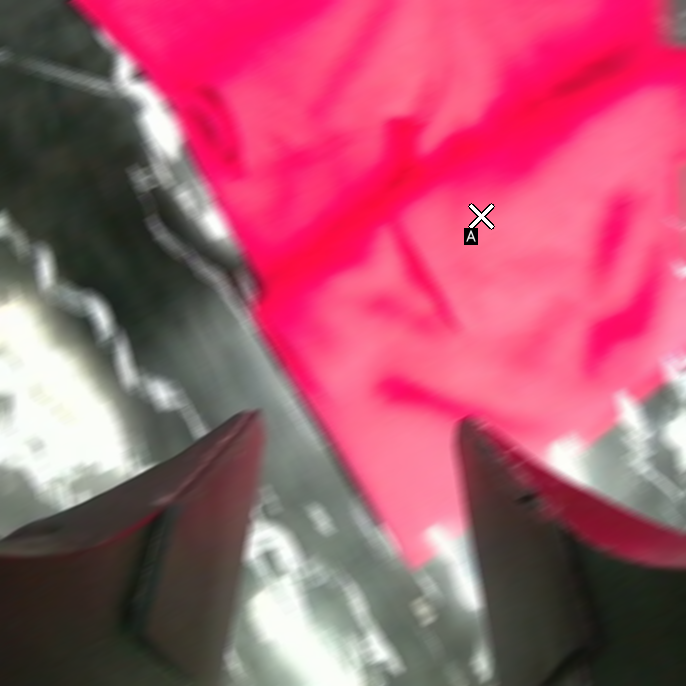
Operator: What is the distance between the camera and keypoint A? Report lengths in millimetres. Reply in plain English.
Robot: Around 217 mm.
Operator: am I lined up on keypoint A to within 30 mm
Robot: nope
